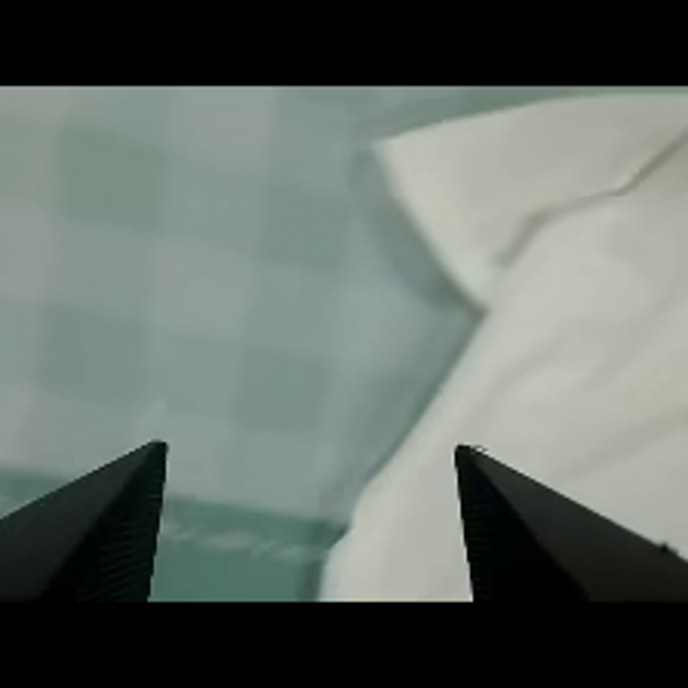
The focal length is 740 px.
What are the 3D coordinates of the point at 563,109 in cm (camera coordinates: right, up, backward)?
(11.1, 11.3, -33.6)

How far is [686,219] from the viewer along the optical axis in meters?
0.354

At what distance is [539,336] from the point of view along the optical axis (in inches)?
13.49

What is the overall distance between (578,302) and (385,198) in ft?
0.345

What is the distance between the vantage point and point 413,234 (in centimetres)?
32.6

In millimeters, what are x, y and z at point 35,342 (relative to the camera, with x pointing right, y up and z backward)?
(-115, 5, -299)

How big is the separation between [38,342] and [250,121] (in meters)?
0.126

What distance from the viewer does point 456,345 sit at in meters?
0.335

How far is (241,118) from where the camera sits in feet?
1.005

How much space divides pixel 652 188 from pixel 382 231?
135 mm

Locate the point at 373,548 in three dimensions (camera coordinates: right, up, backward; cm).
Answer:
(2.4, -8.8, -33.8)

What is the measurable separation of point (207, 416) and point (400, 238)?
0.377 ft

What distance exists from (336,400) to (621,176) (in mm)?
171

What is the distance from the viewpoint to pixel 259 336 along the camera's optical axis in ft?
1.040

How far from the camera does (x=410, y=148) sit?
323mm

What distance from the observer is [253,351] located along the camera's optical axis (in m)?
0.317

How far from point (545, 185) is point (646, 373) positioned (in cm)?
10.4

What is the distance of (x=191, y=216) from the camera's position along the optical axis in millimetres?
306
